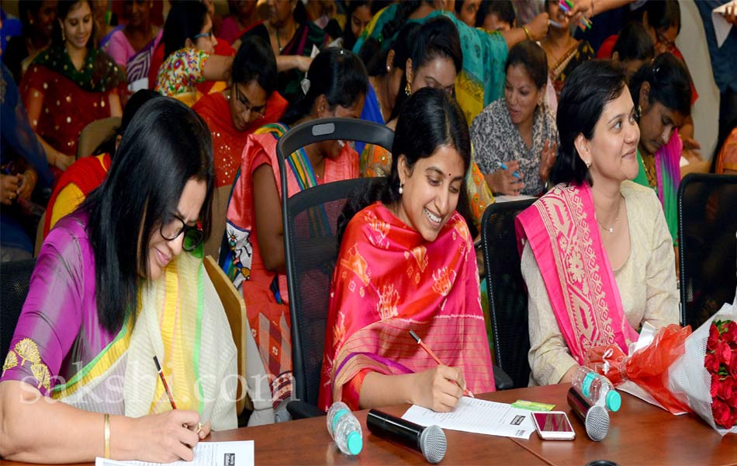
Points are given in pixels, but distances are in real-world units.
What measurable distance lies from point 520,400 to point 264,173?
1.33m

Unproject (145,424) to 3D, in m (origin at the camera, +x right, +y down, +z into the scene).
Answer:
(-0.40, 0.34, 1.47)

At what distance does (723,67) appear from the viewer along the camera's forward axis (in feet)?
15.4

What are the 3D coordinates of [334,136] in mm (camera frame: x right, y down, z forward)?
(-93, -267, 2264)

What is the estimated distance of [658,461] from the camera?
1.52 metres

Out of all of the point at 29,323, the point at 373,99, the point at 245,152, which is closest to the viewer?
the point at 29,323

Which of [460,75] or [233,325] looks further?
[460,75]

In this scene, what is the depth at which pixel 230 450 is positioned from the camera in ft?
4.97

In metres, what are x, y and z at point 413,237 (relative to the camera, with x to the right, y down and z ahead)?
(0.12, 0.01, 2.14)

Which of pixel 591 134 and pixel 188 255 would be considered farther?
pixel 591 134

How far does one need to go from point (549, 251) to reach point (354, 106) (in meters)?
1.00

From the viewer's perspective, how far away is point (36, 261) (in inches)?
64.6

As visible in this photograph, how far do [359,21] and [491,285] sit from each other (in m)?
3.18

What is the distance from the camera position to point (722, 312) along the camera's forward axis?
1706 mm

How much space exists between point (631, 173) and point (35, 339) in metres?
1.66

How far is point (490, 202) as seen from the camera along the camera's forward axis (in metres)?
3.32

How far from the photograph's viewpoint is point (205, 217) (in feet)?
5.72

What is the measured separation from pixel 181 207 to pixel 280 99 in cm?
232

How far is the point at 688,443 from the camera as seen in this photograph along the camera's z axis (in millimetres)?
1610

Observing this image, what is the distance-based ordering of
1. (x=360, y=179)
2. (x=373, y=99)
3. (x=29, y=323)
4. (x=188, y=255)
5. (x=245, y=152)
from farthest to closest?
(x=373, y=99)
(x=245, y=152)
(x=360, y=179)
(x=188, y=255)
(x=29, y=323)

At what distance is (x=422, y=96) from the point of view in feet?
6.89

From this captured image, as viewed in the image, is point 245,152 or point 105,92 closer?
point 245,152

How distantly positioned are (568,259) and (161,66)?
2.56 metres
